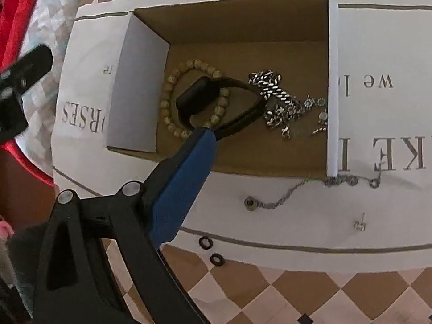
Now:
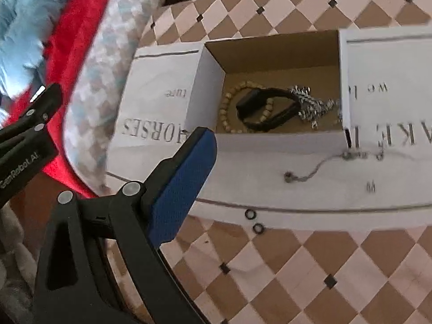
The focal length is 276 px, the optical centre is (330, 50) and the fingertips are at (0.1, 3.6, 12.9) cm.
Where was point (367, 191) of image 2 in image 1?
[354, 227]
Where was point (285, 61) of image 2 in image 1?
[250, 31]
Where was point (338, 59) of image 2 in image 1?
[325, 33]
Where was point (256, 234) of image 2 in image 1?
[215, 265]
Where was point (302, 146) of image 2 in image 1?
[270, 166]
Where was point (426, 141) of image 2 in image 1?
out of view
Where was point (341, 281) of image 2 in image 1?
[318, 322]
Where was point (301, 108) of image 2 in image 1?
[266, 107]
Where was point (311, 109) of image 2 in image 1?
[281, 110]
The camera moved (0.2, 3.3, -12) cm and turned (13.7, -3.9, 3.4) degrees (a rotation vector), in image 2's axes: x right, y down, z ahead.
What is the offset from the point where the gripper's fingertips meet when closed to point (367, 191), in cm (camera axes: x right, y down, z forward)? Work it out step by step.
Match in image 1: (354, 227)
Lens distortion: too large to triangulate
Depth ≈ 27.1 cm
Right of the camera ≈ 4.0 cm
Down from the camera ≈ 15.3 cm
From the fingertips = (right, down, depth) − fingertips = (4.0, 15.3, 27.1) − (0.1, 3.6, 12.9) = (3.9, 11.7, 14.2) cm
Would the fingertips close on that exact spot? no
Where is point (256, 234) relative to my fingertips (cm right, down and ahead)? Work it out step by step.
Match in image 1: (215, 265)
Lens distortion: too large to triangulate
Depth ≈ 25.1 cm
Right of the camera ≈ -8.3 cm
Down from the camera ≈ 20.7 cm
From the fingertips = (right, down, depth) − fingertips = (-8.3, 20.7, 25.1) − (0.1, 3.6, 12.9) = (-8.4, 17.1, 12.2) cm
Would the fingertips close on that exact spot? no
